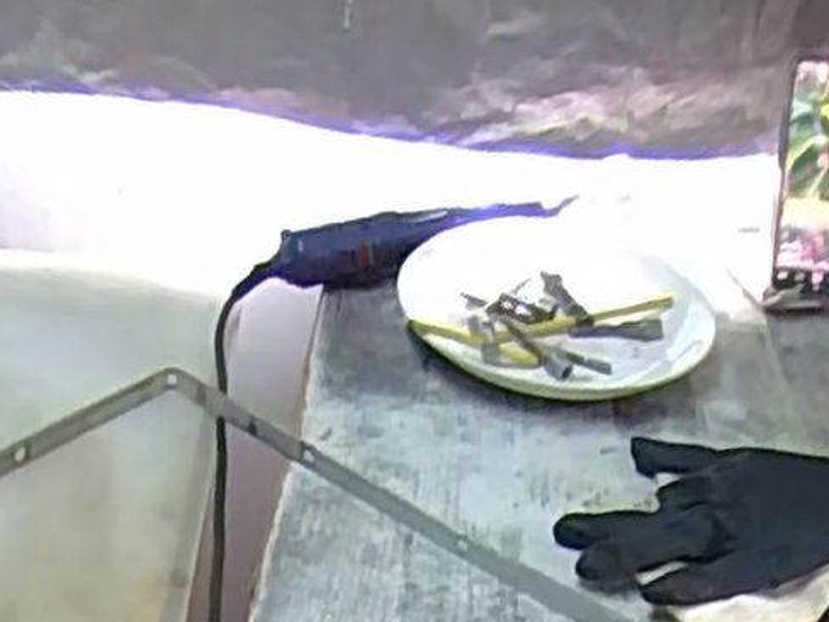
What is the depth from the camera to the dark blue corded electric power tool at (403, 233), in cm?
80.2
